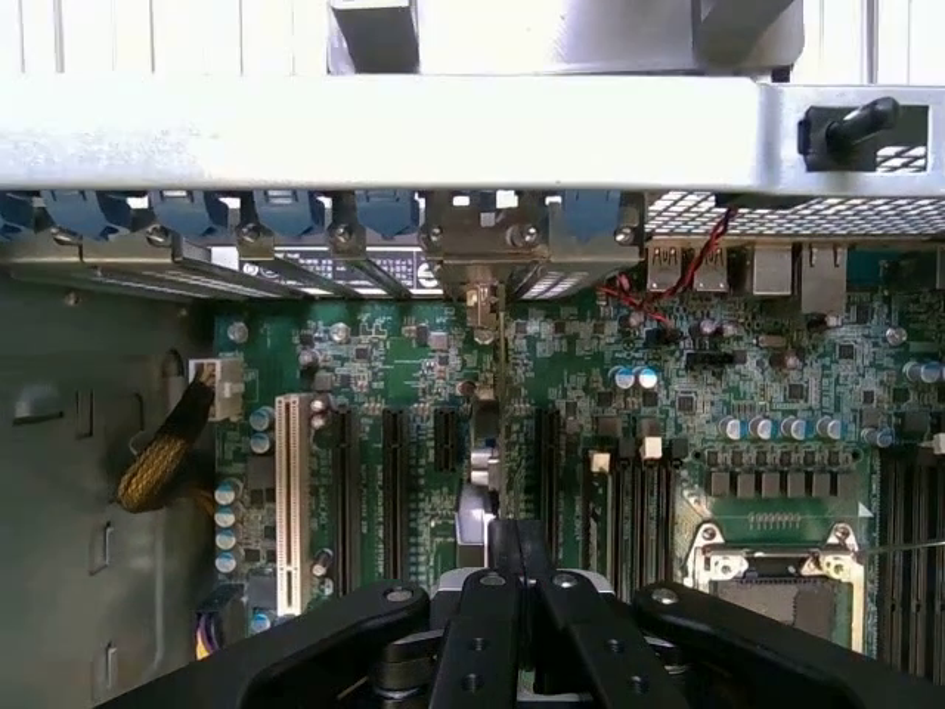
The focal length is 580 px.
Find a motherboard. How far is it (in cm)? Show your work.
Pixel: (700, 442)
Edge pixels: (217, 453), (914, 453)
Span in pixels = 914 − 217 = 697 px
Actual span ≈ 28.3 cm
Depth = focal length × actual span / span in pixels = 580 × 28.3 / 697 = 23.5 cm
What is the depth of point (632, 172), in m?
0.084
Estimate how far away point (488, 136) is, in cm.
8.4
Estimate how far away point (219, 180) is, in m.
0.084
